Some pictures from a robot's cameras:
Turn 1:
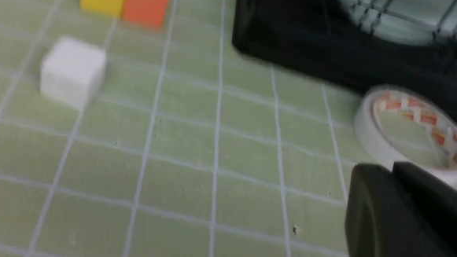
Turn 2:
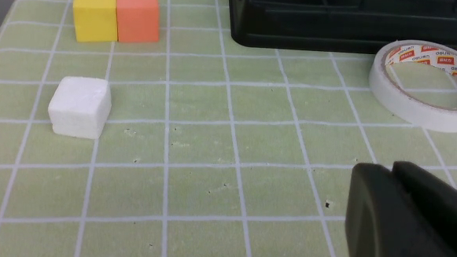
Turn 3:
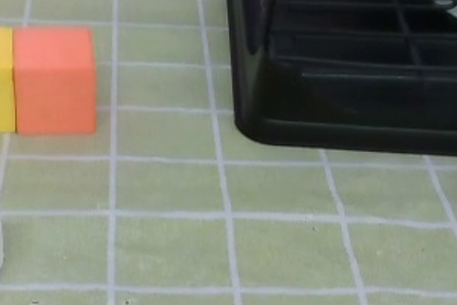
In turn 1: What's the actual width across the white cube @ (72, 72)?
0.044 metres
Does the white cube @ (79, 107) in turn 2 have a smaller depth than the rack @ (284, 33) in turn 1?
yes
